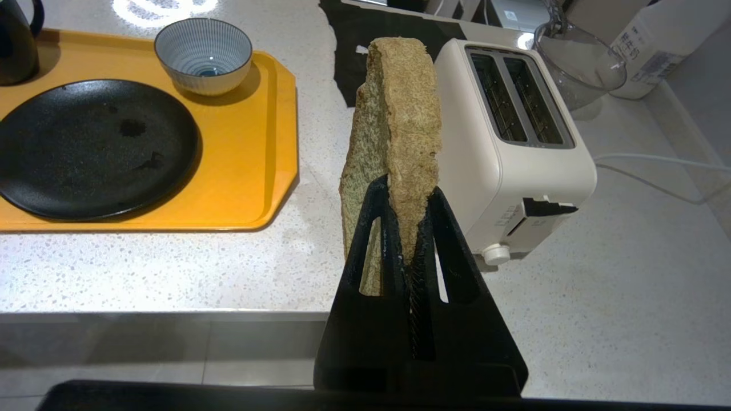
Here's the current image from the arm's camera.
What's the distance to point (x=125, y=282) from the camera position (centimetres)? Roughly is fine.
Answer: 37 centimetres
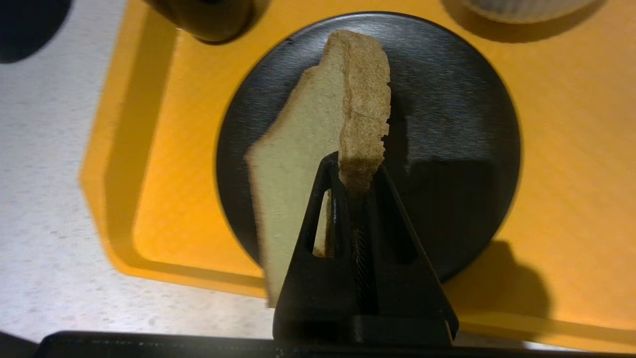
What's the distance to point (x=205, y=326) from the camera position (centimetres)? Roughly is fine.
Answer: 23 centimetres
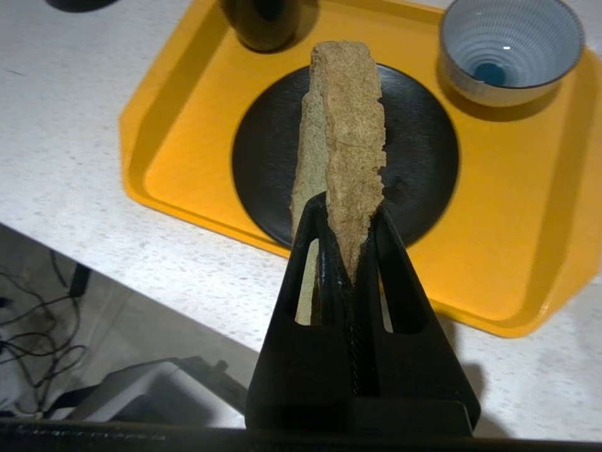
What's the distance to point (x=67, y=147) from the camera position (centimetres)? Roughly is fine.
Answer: 42 centimetres
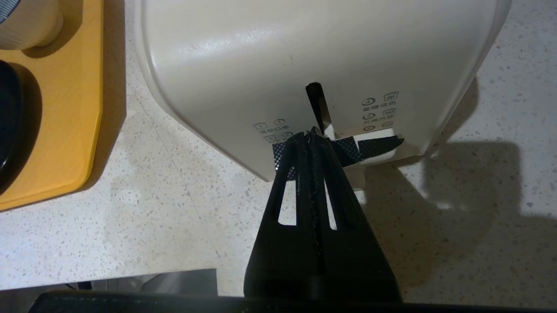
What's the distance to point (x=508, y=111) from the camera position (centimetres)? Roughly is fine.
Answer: 21 centimetres
